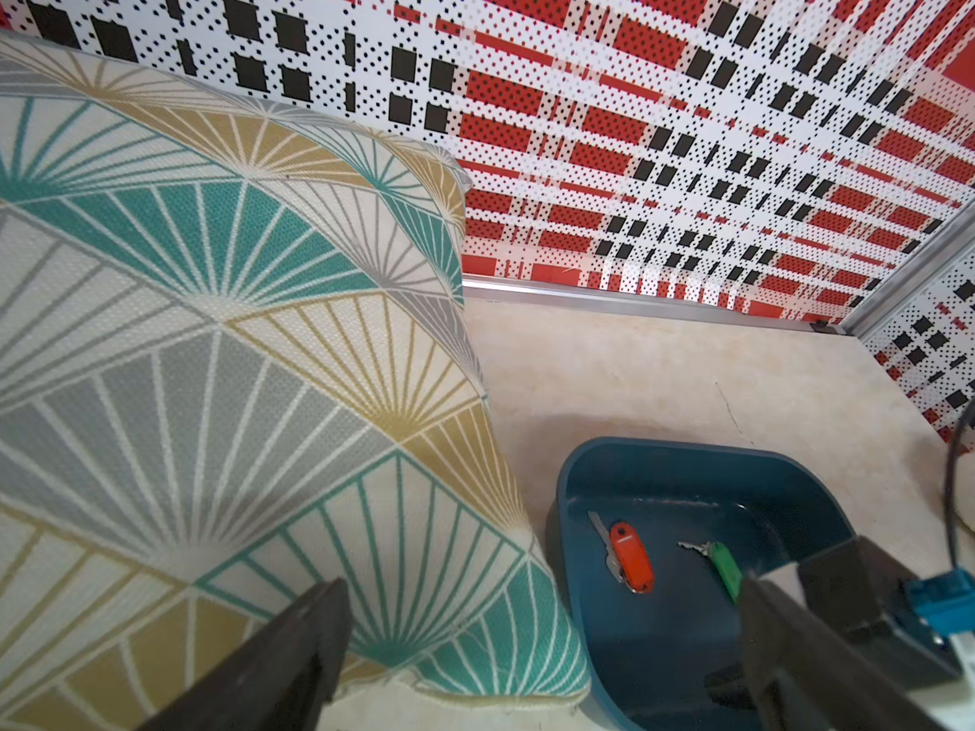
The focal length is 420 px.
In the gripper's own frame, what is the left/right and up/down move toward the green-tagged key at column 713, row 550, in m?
Go 0.143 m right and 0.194 m down.

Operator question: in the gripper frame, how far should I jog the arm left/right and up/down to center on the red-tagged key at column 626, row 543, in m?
Shift 0.067 m right and 0.171 m down.

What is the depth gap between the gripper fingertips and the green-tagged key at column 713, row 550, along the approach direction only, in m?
0.181 m.

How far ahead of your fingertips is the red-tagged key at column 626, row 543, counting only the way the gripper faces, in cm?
16.8 cm ahead.

